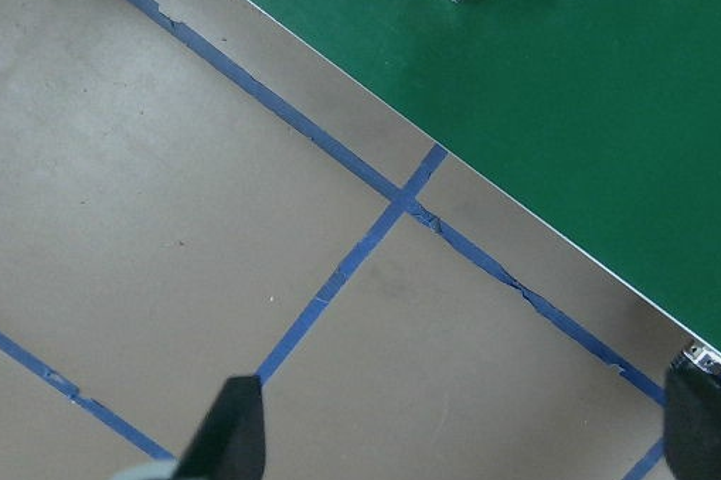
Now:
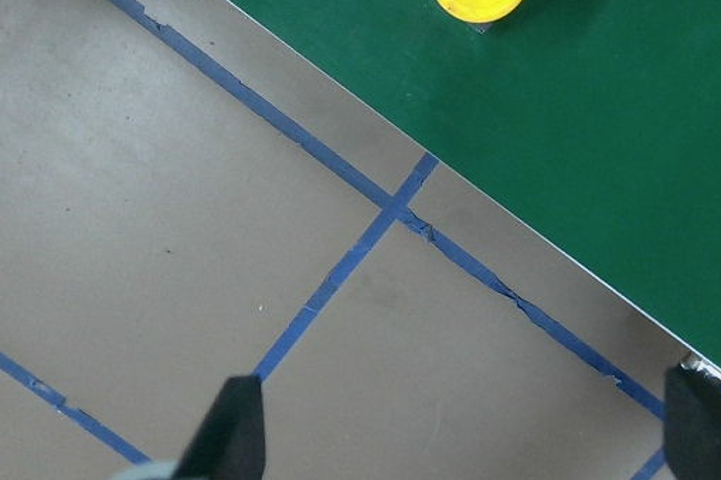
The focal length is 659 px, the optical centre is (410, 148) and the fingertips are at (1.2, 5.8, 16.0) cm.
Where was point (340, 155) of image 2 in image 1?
[350, 148]
